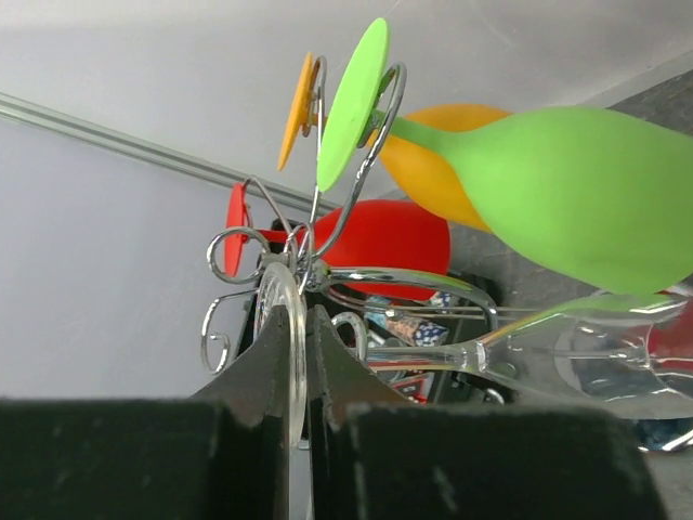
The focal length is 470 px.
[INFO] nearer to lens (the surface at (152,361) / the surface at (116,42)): the surface at (116,42)
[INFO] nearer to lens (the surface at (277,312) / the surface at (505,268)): the surface at (277,312)
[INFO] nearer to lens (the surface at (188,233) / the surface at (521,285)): the surface at (521,285)
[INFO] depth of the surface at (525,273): 21 in
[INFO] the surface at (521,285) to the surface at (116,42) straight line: 22 in
